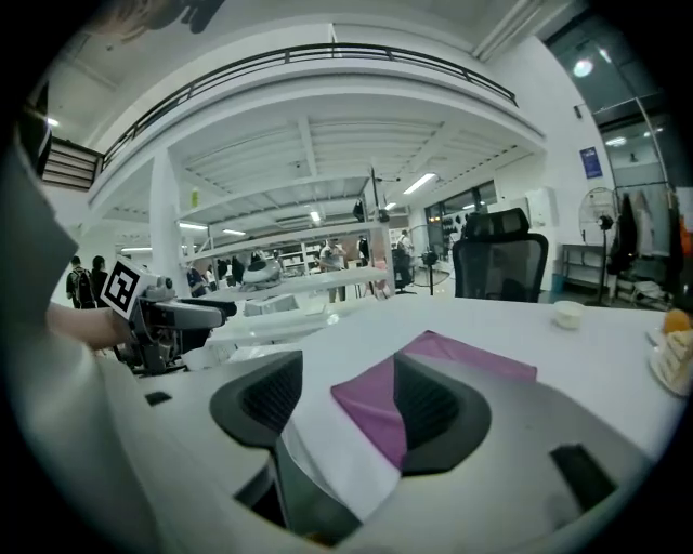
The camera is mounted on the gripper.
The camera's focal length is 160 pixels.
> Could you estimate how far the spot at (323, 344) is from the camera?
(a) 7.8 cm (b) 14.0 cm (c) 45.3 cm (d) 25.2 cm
(c) 45.3 cm
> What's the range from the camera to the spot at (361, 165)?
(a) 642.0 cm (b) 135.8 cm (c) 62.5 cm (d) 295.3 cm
(d) 295.3 cm
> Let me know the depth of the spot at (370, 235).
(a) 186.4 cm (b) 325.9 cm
(a) 186.4 cm
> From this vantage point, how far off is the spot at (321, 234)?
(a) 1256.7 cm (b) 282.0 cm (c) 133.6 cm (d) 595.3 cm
(c) 133.6 cm
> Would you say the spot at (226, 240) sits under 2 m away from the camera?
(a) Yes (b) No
(b) No
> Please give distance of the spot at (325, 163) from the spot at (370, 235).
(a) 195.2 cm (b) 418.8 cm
(a) 195.2 cm
